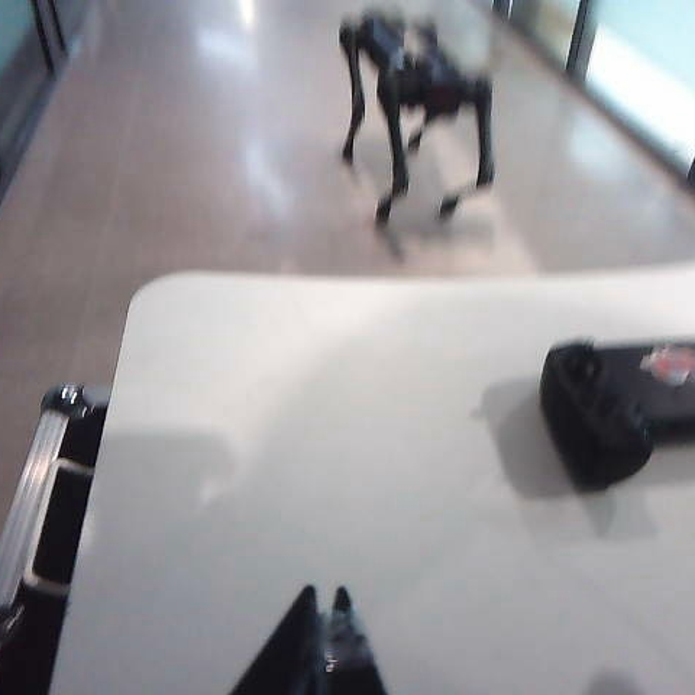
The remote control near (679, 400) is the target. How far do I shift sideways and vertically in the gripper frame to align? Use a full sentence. To center the remote control near (679, 400) on the tool axis, the gripper moves 0.205 m right and 0.168 m down.
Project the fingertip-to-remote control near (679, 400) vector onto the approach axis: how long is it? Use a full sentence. Ignoring sideways offset, the remote control near (679, 400) is ahead of the fingertips along the gripper's pointing direction by 0.312 m.
